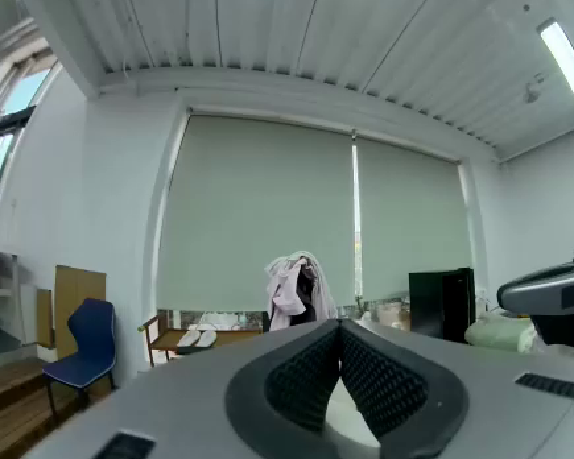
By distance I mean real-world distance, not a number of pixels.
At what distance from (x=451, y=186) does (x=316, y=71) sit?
232.3 cm

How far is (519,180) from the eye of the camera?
181.0cm

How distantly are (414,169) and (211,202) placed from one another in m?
2.332

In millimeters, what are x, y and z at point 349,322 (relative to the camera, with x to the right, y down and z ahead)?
(31, 50, 97)

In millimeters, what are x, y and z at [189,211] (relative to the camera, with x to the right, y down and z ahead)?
(-863, -150, 1749)

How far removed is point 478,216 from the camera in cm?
190.6

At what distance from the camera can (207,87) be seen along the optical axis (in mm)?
1735

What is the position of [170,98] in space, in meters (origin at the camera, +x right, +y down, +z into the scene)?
(-1.212, -1.253, 1.708)

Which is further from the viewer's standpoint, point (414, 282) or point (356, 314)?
point (356, 314)

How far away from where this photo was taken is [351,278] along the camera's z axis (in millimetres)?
1773

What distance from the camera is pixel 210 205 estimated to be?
177.6cm

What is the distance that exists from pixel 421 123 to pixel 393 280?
6.514 ft

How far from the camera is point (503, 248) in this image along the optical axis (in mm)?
1812

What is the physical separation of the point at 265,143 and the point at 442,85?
2047mm

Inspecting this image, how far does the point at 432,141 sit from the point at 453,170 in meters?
0.673

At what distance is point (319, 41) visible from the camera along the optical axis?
132.9cm

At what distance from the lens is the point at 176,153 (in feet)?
5.948

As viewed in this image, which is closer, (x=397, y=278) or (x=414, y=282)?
(x=414, y=282)

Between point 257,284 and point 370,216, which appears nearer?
point 257,284

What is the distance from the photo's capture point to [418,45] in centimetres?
110.2

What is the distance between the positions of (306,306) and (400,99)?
2.447m
